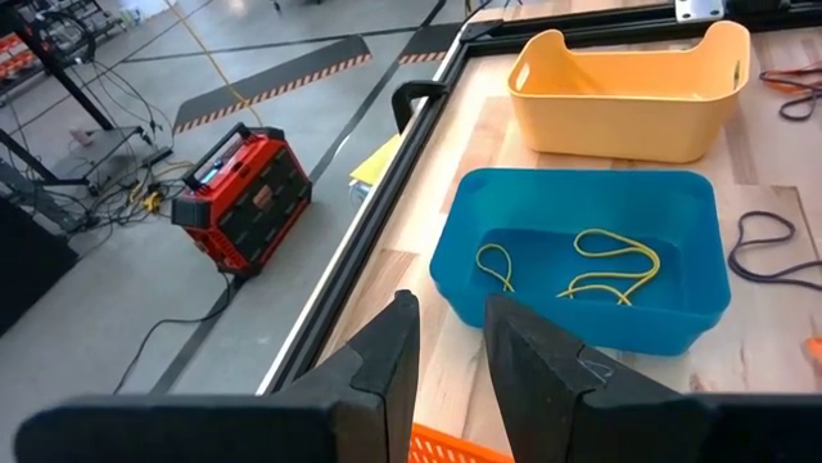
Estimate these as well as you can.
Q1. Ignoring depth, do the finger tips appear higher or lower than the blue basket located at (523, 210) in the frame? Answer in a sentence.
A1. The finger tips are lower in the frame.

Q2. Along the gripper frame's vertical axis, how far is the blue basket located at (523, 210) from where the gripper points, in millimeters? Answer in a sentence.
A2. In the end effector's frame, the vertical correction needed to align with the blue basket located at (523, 210) is 52 mm down.

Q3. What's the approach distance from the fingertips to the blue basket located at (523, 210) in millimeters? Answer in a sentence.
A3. Counting only the direction the gripper points, the blue basket located at (523, 210) is ahead of the jaw tips by 266 mm.

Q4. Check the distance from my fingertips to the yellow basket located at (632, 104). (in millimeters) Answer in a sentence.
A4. From the fingertips, the distance to the yellow basket located at (632, 104) comes to 335 mm.

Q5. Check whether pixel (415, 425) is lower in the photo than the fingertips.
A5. Yes.

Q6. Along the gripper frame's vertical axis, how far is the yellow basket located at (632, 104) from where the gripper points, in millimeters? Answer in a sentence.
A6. The up/down offset of the yellow basket located at (632, 104) from the tool axis, in the tool frame, is 39 mm up.

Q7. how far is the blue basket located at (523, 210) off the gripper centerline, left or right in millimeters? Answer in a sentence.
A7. The off-center distance of the blue basket located at (523, 210) from the gripper centerline is 87 mm to the right.

